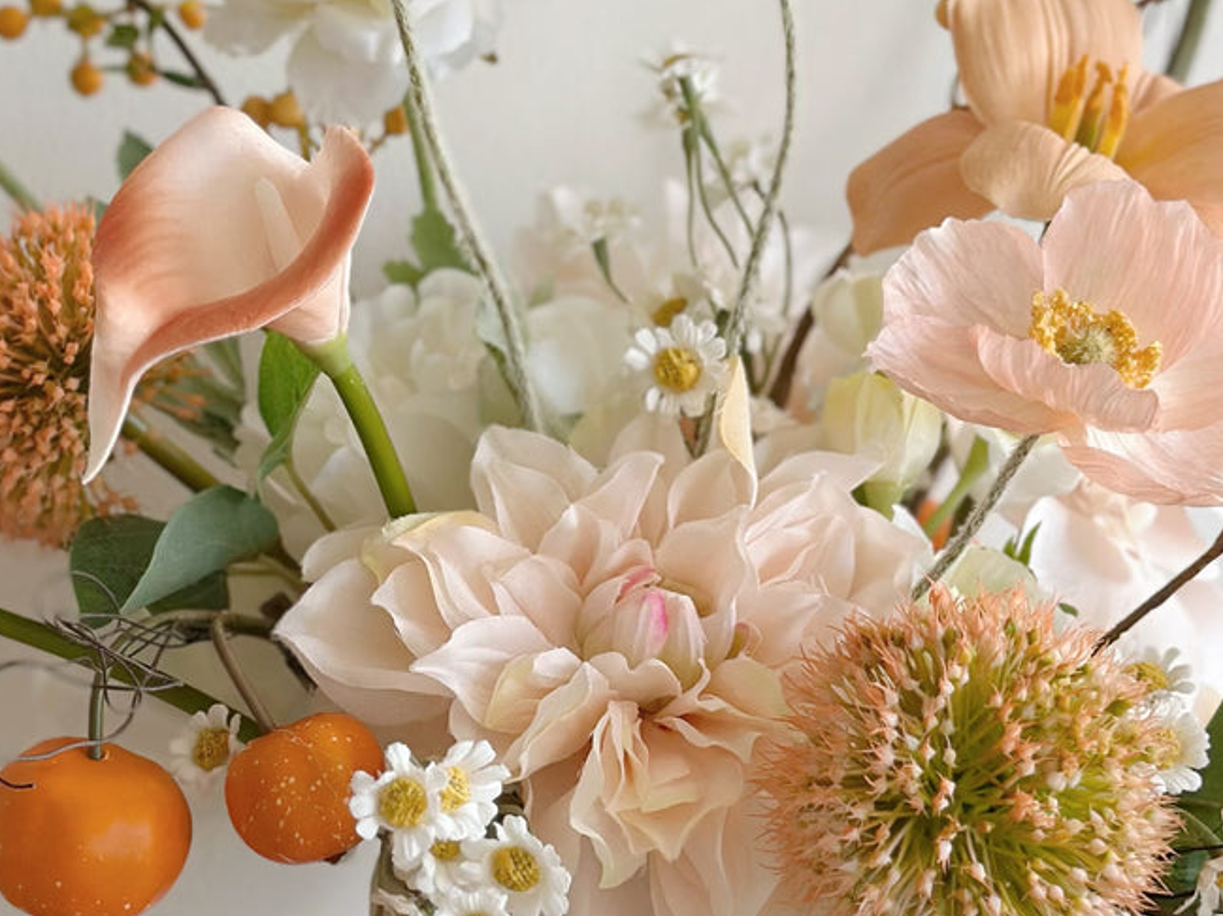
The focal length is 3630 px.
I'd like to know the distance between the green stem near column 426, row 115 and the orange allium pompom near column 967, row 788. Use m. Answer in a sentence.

Going straight from the green stem near column 426, row 115 to the orange allium pompom near column 967, row 788 covers 0.219 m.

